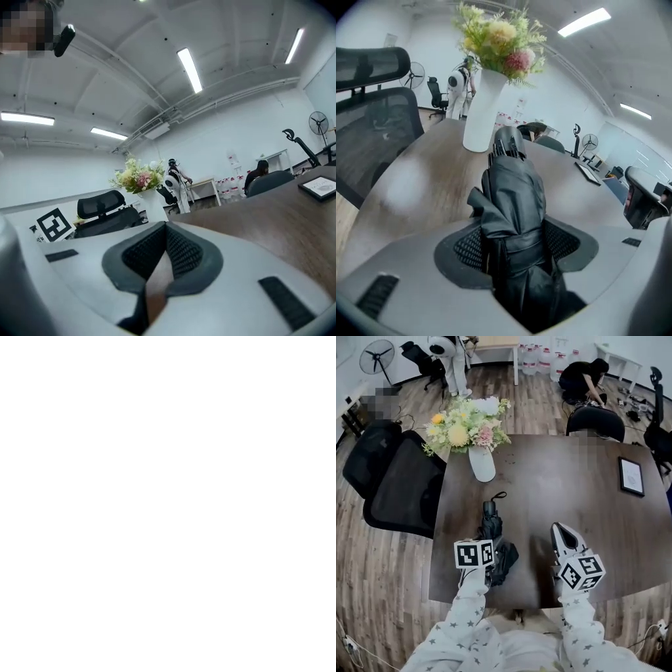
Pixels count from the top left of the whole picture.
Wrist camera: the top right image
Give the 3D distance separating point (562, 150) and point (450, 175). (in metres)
About 1.043 m.
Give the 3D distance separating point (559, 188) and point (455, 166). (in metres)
About 0.326 m.
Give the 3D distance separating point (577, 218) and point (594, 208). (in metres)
About 0.147 m.
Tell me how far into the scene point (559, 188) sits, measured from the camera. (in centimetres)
30.9 cm.
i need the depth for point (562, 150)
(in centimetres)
Its depth is about 93.2 cm.
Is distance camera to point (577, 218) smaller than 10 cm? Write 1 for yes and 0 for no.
0
